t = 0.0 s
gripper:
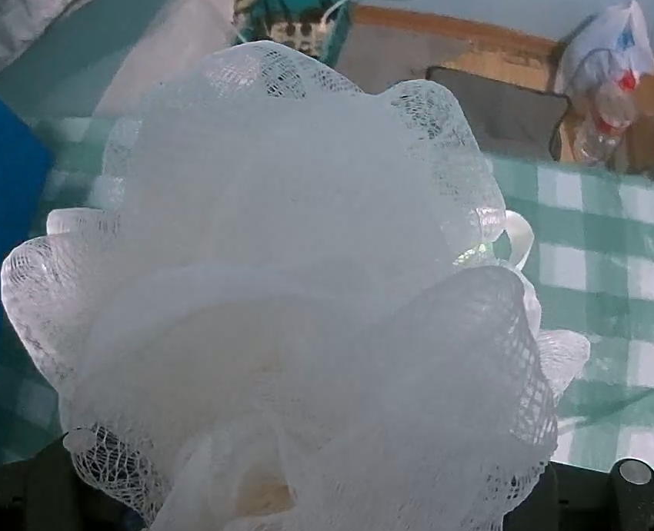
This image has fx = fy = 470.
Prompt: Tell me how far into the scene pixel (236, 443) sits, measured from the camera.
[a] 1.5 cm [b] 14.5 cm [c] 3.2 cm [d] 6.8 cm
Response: [d]

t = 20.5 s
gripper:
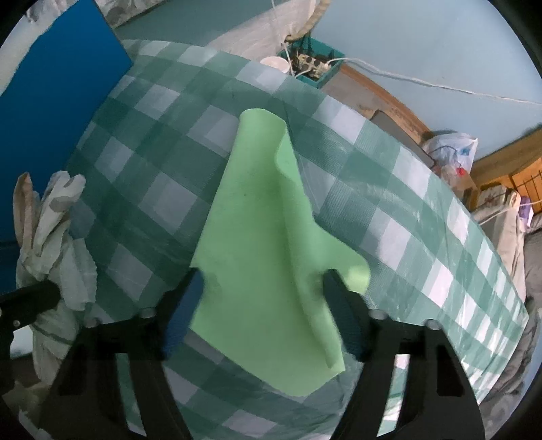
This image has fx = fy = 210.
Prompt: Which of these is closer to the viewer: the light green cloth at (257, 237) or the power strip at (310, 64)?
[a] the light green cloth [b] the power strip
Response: [a]

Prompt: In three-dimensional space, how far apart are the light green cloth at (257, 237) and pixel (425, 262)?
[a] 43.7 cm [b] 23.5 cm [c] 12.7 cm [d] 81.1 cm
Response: [c]

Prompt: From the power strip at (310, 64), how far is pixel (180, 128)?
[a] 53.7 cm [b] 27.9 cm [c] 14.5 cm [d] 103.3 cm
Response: [d]

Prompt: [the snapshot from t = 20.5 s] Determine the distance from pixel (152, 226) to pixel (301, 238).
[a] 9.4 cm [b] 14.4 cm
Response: [a]

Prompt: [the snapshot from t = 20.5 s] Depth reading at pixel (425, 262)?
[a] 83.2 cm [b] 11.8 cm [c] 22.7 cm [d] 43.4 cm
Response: [b]

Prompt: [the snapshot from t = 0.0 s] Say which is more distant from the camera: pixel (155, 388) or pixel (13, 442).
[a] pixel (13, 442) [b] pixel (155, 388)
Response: [a]

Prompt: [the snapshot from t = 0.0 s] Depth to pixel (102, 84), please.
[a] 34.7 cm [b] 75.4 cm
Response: [b]

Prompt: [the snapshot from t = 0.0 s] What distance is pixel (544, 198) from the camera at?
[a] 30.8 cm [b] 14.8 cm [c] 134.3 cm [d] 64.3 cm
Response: [a]

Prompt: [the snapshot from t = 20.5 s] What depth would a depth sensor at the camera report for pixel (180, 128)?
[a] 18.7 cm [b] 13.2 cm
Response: [b]

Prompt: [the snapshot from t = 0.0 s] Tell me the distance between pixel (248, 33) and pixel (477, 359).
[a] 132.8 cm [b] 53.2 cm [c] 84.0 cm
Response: [a]

